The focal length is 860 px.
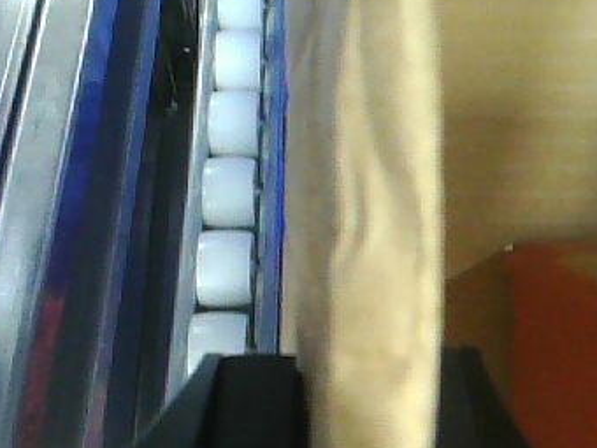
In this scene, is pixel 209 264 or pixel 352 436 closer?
pixel 352 436

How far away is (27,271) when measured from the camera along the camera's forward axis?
0.34m

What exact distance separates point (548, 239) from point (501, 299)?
0.076 ft

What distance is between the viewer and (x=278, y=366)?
0.343ft

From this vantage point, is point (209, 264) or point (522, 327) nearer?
point (522, 327)

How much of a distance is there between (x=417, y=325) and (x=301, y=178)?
0.02 metres

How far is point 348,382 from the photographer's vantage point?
0.08 meters

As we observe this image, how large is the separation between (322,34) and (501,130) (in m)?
0.18

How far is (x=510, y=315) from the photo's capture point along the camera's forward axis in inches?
10.34

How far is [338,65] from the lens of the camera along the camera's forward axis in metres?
0.09

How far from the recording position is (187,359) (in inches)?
14.40

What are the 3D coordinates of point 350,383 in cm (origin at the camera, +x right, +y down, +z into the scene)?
(0.5, 1.5, 8.2)

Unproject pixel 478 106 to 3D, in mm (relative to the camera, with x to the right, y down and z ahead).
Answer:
(56, -37, 265)

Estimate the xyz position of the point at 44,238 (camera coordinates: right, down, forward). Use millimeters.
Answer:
(-100, 5, 346)

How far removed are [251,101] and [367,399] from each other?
333 millimetres

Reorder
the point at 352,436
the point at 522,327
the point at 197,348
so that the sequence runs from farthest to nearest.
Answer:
1. the point at 197,348
2. the point at 522,327
3. the point at 352,436

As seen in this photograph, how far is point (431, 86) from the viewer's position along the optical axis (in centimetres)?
8.4

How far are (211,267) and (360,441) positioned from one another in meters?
0.30

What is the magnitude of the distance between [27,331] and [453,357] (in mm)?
257

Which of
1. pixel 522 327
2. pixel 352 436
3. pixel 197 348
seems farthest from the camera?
pixel 197 348

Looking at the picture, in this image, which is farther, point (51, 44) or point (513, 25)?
point (51, 44)

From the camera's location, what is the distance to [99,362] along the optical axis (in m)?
0.36

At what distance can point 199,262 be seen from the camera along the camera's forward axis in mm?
375
